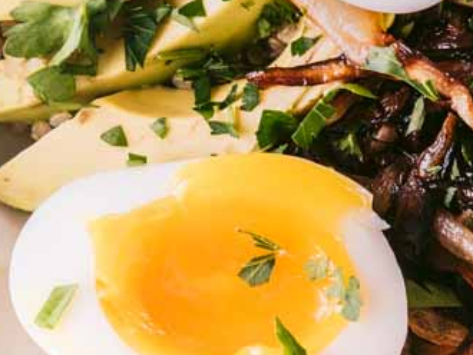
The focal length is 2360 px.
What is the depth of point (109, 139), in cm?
33.6
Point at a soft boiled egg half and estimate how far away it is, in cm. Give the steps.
Location: (215, 291)
Opposite edges: (12, 266), (403, 312)
Apparent size = √((403 − 12)² + (312 − 266)²) = 394 px
Actual size ≈ 5.5 cm
Distance from the camera = focal length × actual size ÷ apparent size = 2360 × 5.5 ÷ 394 = 32.9 cm
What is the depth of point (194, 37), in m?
0.334
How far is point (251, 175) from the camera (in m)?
0.326
